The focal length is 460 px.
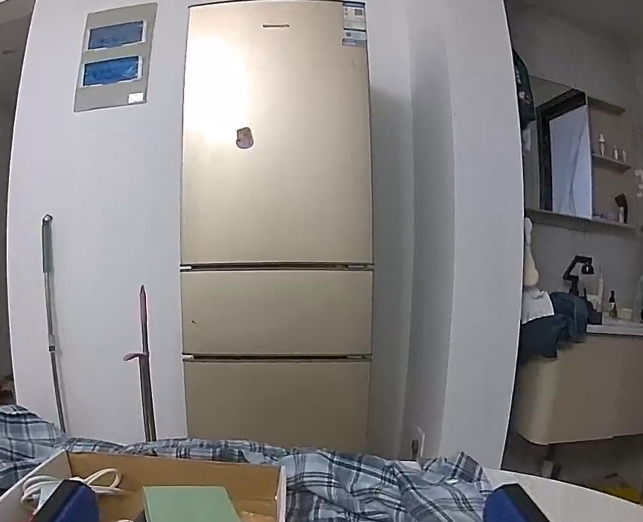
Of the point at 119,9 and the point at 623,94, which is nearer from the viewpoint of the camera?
the point at 119,9

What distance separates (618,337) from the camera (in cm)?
132.3

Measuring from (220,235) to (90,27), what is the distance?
133.8 cm

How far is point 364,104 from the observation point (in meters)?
1.24

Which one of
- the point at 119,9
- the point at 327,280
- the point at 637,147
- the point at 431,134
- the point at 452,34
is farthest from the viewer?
the point at 637,147

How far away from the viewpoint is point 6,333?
312.8cm

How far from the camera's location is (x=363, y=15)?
1247 mm

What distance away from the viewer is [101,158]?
1.69 metres

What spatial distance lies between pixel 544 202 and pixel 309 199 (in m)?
1.20

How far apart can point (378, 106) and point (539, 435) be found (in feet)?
4.49

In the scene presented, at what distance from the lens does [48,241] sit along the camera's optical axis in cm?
165.4

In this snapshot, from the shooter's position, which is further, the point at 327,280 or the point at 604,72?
the point at 604,72

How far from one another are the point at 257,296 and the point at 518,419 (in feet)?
3.25

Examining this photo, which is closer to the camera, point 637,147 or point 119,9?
point 119,9

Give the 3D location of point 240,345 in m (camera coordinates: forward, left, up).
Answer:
(1.212, 0.220, -0.228)

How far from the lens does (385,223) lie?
1767mm

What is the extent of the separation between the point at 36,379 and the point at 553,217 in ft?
7.61

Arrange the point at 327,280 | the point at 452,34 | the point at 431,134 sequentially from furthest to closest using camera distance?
1. the point at 431,134
2. the point at 452,34
3. the point at 327,280

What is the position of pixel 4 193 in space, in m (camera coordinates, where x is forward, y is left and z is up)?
(3.163, 2.611, 0.700)

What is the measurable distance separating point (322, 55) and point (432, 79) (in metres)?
0.48

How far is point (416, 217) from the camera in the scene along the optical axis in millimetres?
1733

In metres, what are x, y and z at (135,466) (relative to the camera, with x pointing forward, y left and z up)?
(0.401, 0.188, -0.202)

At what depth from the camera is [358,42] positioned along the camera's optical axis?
4.077ft
